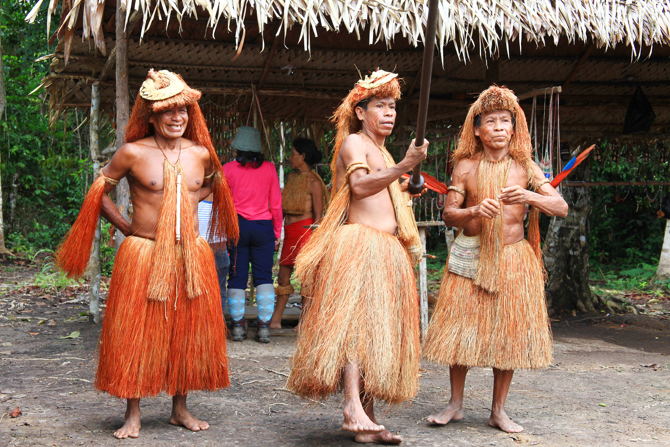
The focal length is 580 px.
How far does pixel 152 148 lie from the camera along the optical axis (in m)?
3.02

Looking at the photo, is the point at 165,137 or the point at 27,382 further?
the point at 27,382

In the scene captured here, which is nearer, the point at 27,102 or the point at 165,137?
the point at 165,137

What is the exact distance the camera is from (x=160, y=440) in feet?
9.20

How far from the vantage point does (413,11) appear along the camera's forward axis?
15.1ft

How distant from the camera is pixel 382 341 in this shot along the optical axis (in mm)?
2668

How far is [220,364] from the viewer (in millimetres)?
3047

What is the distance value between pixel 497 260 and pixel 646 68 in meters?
4.39

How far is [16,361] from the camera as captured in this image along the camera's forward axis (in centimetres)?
436

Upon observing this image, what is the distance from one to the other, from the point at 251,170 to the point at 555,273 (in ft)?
12.6

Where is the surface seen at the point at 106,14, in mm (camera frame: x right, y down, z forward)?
(-1890, -1727, 4805)

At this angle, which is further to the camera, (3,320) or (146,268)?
(3,320)

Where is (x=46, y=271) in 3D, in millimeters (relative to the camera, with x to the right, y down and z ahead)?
(-4378, 722, 8844)

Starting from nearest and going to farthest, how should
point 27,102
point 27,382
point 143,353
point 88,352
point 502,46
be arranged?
point 143,353 → point 27,382 → point 88,352 → point 502,46 → point 27,102

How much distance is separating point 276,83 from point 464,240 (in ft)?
11.8

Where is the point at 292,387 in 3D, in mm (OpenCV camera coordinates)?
(-206, 796, 2820)

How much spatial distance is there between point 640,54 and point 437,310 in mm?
4250

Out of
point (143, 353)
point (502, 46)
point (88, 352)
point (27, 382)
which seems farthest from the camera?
point (502, 46)

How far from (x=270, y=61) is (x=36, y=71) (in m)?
6.99

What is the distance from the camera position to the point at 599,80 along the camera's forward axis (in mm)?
6582

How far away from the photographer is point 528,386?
4004mm

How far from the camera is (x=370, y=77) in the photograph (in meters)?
3.00

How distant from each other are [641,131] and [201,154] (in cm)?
576
